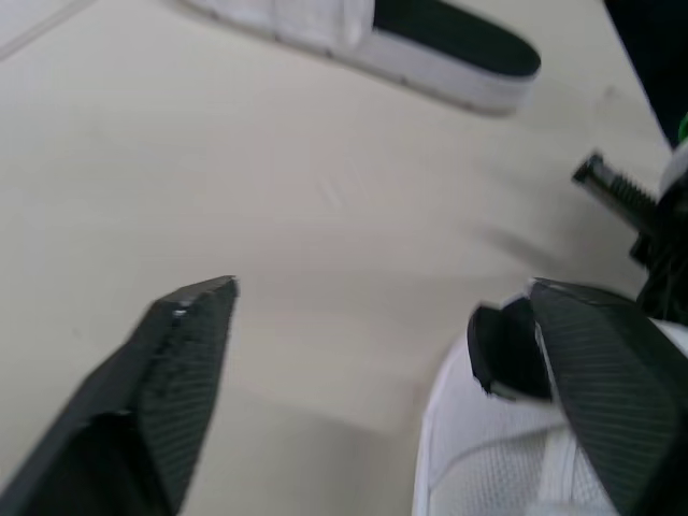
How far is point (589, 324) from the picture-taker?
7.6 cm

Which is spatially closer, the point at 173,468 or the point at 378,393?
the point at 173,468

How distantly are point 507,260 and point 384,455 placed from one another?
110 millimetres

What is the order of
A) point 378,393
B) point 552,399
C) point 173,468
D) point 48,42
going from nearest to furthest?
point 173,468 < point 552,399 < point 378,393 < point 48,42

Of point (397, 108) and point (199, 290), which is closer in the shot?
point (199, 290)

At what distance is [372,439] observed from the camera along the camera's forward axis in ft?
0.441

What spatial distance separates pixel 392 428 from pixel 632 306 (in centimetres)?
8.7

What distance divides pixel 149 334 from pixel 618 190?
18.9 centimetres

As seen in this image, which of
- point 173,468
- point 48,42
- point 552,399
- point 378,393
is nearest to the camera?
point 173,468

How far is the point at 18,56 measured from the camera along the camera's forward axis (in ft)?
0.652

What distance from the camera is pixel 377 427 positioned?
13.8 centimetres

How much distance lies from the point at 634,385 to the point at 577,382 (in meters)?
0.015

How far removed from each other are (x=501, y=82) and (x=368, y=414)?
21.8cm

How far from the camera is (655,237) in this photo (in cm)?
17.9

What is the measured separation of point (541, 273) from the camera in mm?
199

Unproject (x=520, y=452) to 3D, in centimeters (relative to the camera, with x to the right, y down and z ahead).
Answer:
(4.6, 5.0, 11.0)

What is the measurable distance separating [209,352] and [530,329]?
2.98 inches

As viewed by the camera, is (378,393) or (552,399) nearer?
(552,399)

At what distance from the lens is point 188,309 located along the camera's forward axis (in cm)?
7.3

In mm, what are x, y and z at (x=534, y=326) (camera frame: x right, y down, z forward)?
(47, 17, 104)

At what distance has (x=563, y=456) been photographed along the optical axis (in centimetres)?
10.2

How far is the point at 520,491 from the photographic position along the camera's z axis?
0.105 m

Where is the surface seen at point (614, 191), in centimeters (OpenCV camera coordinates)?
(11.5, -2.8, 17.9)
